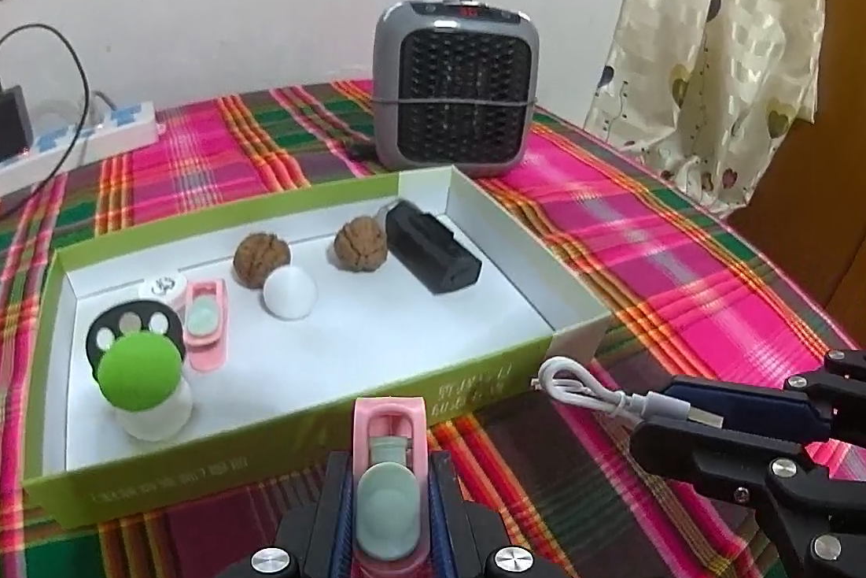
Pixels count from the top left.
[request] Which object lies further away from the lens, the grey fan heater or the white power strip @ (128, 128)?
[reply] white power strip
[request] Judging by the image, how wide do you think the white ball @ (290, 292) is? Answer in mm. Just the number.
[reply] 25
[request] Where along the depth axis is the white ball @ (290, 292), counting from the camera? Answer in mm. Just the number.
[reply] 218
